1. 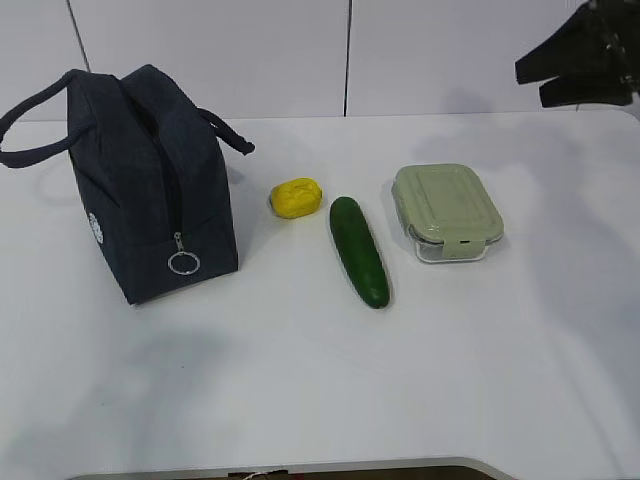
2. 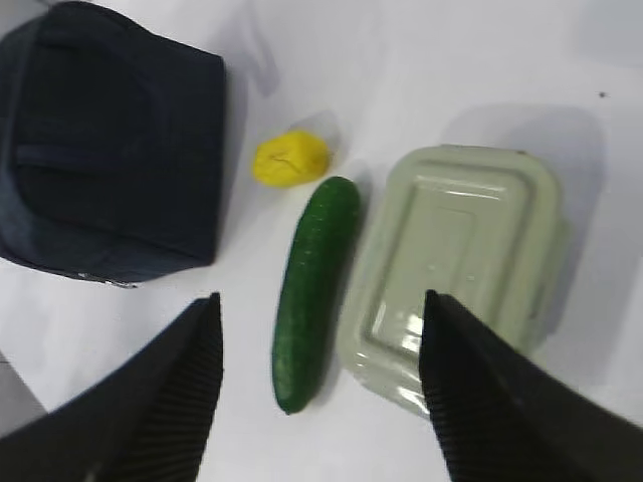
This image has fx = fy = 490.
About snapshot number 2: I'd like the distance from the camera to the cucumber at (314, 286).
~13.9 inches.
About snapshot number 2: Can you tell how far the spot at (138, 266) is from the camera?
~17.5 inches.
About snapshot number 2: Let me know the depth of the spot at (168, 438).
~3.3 inches.
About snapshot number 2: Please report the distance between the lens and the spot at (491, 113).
~13.3 inches.
